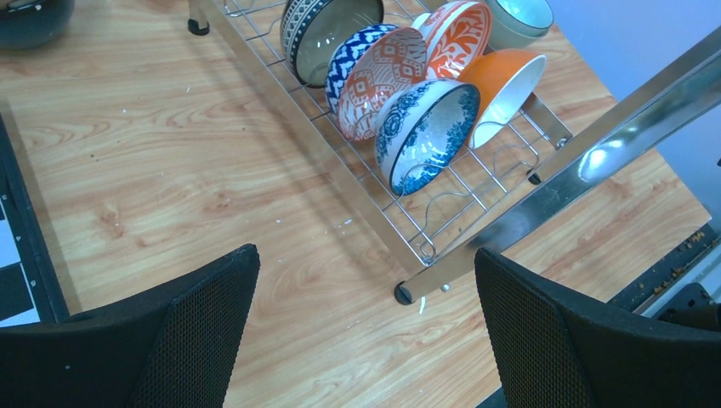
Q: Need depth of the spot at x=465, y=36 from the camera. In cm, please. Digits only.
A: 38.5
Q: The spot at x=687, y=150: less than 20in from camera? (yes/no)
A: No.
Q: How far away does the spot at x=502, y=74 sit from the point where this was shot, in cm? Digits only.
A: 34.3
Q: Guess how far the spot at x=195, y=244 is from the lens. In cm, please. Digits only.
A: 32.1
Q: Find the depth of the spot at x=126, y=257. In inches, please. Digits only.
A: 11.8
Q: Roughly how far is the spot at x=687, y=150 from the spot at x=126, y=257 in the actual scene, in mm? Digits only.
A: 830
